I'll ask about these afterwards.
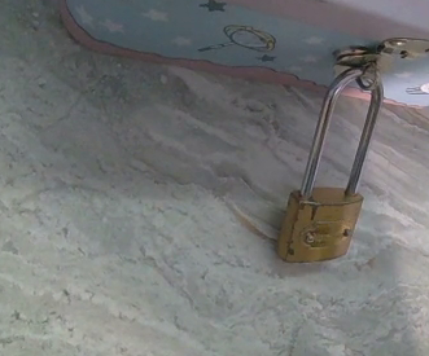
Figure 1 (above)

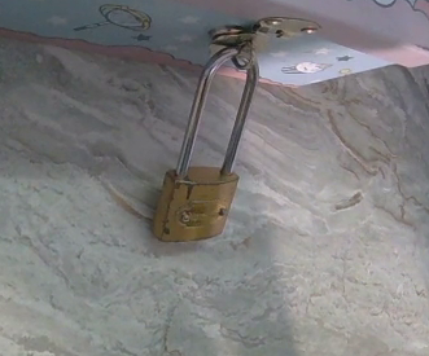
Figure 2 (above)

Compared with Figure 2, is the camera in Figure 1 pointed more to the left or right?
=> left
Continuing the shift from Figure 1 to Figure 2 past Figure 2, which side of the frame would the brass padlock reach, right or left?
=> left
